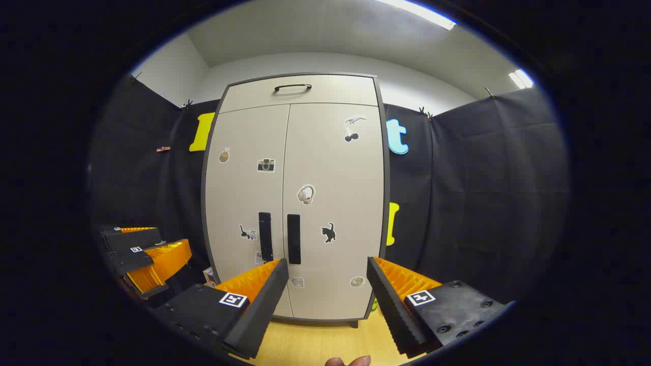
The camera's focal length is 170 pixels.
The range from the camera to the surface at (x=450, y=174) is 73.6 cm.
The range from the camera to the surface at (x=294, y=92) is 41.7 cm.
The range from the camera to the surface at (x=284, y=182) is 40.0 cm.
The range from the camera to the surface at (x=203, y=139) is 65.3 cm.
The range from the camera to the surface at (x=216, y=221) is 39.6 cm.
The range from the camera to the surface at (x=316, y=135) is 40.8 cm.
